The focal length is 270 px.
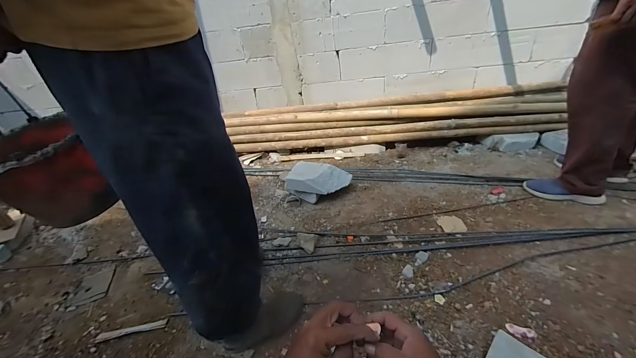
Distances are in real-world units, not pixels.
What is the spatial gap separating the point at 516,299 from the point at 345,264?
606 mm

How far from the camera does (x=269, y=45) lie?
6.232ft

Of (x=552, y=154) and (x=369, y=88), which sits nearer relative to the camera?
(x=552, y=154)

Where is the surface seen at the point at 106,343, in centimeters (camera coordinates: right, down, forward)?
(-80.8, 62.6, 104.5)

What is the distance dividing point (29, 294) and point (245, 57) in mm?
1767

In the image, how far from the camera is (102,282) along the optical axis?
1316 mm

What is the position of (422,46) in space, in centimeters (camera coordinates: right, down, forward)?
(67.8, -85.7, 177.2)

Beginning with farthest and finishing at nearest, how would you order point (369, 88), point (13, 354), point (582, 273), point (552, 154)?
point (369, 88) > point (552, 154) > point (13, 354) > point (582, 273)

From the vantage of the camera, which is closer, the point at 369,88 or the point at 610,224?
the point at 610,224

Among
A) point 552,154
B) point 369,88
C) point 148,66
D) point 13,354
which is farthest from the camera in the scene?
point 369,88

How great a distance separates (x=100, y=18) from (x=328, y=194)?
1.19 m

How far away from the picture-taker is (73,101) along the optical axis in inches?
18.13

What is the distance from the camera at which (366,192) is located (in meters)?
1.52

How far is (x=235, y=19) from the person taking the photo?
183.6 centimetres

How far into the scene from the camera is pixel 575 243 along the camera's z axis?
3.513ft

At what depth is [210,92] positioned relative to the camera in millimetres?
519

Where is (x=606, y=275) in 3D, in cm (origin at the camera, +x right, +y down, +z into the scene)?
(101.3, 33.9, 96.3)

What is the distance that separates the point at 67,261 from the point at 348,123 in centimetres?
178.8

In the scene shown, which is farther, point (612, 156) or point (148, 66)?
point (612, 156)

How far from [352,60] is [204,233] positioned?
1676 mm

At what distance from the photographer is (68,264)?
1423 millimetres

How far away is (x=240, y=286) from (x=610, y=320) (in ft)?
3.74

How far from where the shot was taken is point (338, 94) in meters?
2.01
